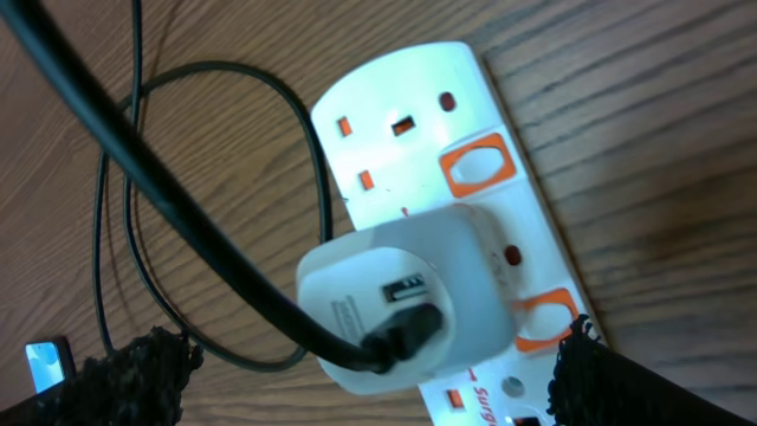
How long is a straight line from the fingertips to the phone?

15.8 inches

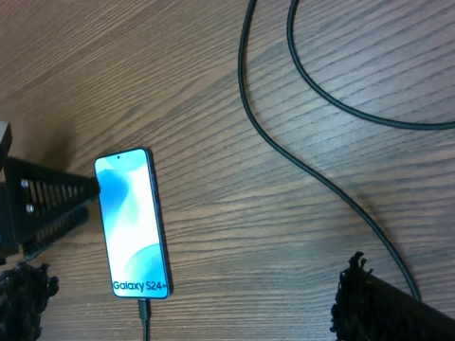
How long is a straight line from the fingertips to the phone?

9.7 inches

